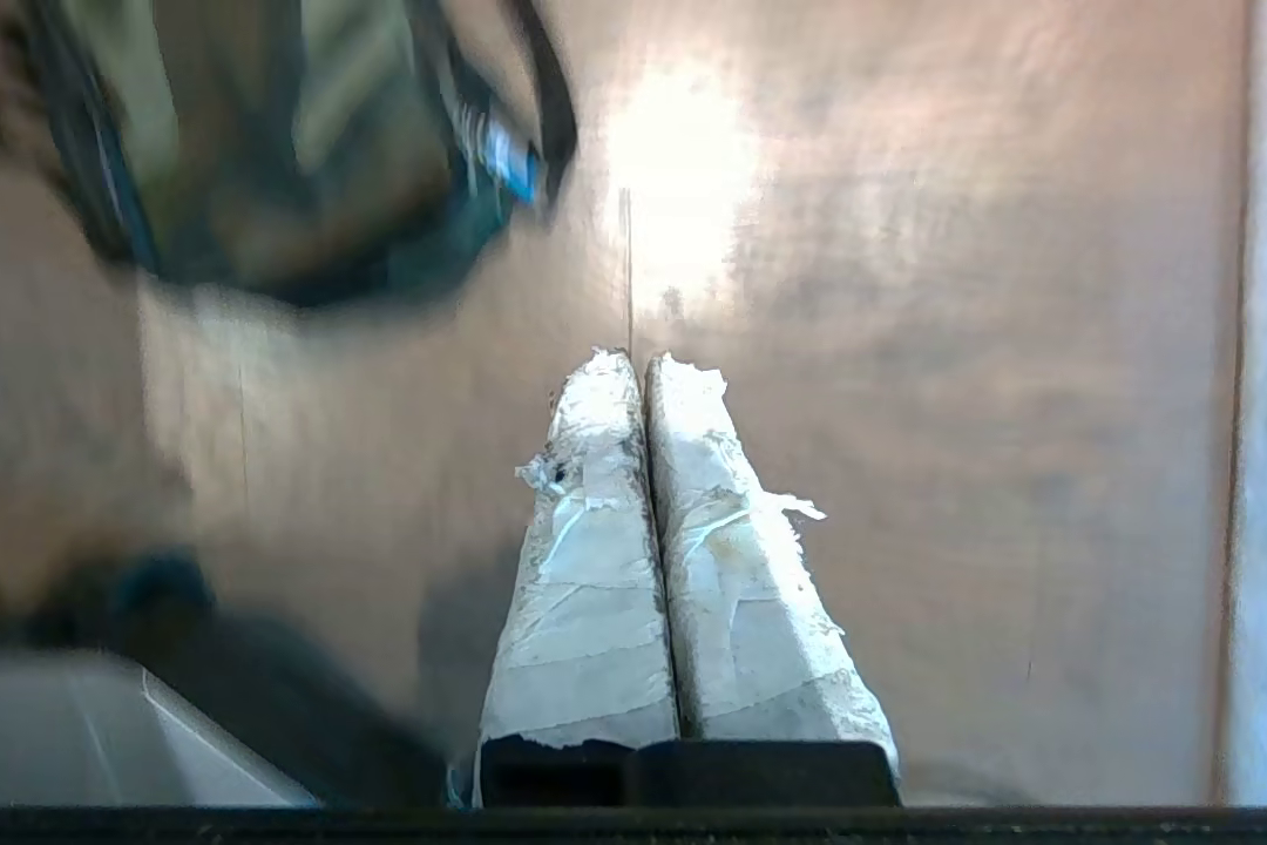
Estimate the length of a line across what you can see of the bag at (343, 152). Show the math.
Physical size ≈ 41.8 cm
Edges: (8, 152), (573, 152)
Size in pixels = 573 - 8 = 565 px
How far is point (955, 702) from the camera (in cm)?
56.9
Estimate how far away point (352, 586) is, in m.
0.573
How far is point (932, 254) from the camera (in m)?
0.545
